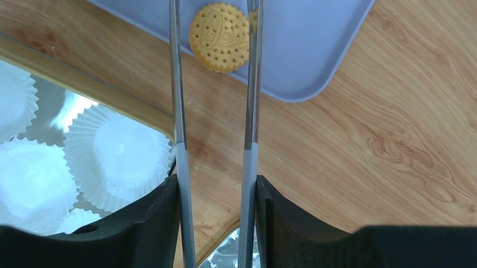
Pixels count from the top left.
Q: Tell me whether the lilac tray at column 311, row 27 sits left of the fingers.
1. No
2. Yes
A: 1
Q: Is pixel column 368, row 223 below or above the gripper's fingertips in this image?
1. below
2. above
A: 1
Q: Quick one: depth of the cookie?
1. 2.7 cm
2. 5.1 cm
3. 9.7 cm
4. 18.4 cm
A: 4
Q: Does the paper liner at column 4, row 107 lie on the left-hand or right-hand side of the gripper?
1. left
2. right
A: 1
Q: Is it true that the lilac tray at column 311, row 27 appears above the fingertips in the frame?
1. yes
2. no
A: 1
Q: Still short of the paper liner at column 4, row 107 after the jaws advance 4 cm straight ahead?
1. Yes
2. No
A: 1
